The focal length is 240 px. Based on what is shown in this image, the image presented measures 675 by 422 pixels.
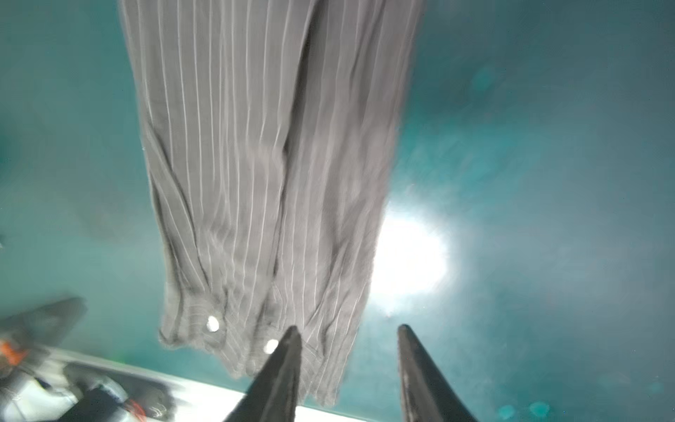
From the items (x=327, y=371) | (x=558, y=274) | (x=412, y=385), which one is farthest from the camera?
(x=327, y=371)

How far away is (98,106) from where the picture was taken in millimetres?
232

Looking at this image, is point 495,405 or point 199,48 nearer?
point 199,48

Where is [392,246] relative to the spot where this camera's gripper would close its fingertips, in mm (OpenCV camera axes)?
(47, -17, 112)

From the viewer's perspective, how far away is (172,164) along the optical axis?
22.3 cm

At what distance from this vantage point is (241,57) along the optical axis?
6.92 inches

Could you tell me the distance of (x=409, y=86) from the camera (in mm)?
168

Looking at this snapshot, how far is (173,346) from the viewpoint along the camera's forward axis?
0.317 m

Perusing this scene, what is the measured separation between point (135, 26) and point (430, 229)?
0.957ft

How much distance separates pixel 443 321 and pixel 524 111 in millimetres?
172

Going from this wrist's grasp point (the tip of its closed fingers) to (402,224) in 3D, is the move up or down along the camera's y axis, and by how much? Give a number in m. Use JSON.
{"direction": "up", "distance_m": 0.036}

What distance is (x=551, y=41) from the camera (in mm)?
144

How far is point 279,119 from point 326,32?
0.215 feet

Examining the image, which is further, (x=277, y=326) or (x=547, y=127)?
(x=277, y=326)

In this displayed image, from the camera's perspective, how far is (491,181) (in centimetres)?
17.4

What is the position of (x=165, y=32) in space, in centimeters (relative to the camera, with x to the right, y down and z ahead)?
(-14.3, -13.2, 19.2)

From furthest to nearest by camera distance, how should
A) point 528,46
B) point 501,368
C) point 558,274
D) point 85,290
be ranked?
point 85,290
point 501,368
point 558,274
point 528,46

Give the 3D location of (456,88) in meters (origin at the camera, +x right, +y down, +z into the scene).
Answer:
(0.079, -0.075, 0.162)

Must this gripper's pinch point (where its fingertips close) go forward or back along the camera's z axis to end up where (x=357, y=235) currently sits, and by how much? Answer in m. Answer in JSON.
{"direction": "forward", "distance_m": 0.116}

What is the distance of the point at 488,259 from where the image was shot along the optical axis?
19.1cm

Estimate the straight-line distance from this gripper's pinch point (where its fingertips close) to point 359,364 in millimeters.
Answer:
195

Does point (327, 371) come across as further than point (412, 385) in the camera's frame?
Yes

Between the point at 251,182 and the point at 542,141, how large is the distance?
0.717 feet

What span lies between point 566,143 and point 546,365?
7.05 inches

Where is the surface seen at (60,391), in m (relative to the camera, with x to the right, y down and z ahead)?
(-0.449, 0.278, 0.378)

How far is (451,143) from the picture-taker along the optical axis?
173 millimetres

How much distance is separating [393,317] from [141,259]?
11.76 inches
